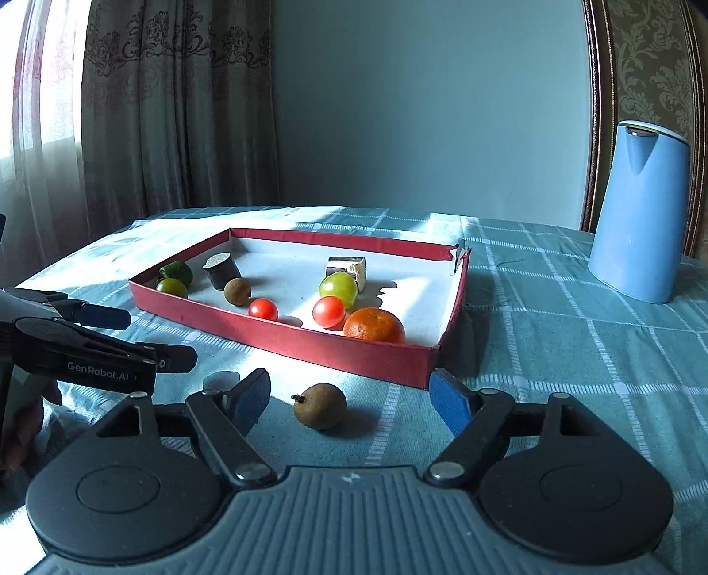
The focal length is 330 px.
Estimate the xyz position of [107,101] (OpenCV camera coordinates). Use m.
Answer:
(-0.784, -0.624, 0.714)

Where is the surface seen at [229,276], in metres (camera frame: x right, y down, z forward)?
(-0.127, -0.019, 0.336)

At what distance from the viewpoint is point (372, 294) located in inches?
12.98

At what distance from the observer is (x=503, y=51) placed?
2.467 feet

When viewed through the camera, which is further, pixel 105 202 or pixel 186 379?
pixel 105 202

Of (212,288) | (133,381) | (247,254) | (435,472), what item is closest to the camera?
(435,472)

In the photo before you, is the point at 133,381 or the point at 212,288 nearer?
the point at 133,381

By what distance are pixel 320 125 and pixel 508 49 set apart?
0.769m

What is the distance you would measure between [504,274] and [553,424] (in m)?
0.331

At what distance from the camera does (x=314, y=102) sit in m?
1.156

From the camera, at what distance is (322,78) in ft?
3.600

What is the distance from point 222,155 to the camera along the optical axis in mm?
1152

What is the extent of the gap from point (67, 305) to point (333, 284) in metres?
0.230

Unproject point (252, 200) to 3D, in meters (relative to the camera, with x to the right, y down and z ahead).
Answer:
(-0.414, -0.401, 1.331)

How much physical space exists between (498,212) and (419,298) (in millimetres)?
853

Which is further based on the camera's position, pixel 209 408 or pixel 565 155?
pixel 565 155

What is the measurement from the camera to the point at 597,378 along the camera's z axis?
19.9 cm

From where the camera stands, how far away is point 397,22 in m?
0.866

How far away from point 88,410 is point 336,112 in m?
1.246

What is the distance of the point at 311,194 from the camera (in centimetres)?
134.0

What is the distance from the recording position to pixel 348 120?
112.6 cm

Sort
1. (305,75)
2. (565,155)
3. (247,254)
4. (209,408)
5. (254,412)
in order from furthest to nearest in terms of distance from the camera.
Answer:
1. (305,75)
2. (565,155)
3. (247,254)
4. (254,412)
5. (209,408)

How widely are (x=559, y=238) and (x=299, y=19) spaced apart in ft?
4.254
